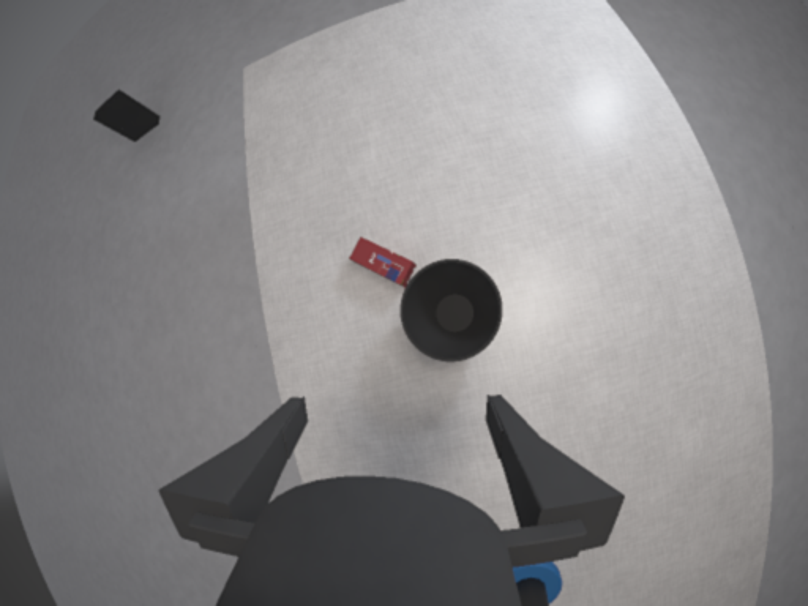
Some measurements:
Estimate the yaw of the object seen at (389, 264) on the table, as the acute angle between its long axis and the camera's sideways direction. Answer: 28°
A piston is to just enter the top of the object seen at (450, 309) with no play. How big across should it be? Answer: 10.1 cm
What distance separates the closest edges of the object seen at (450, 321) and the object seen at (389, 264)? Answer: 2.3 cm
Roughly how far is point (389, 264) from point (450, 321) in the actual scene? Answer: 9.8 cm
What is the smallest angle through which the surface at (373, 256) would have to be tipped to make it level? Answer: 0°
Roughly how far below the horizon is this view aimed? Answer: 76°
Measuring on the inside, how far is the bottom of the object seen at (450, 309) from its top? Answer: 5.0 cm
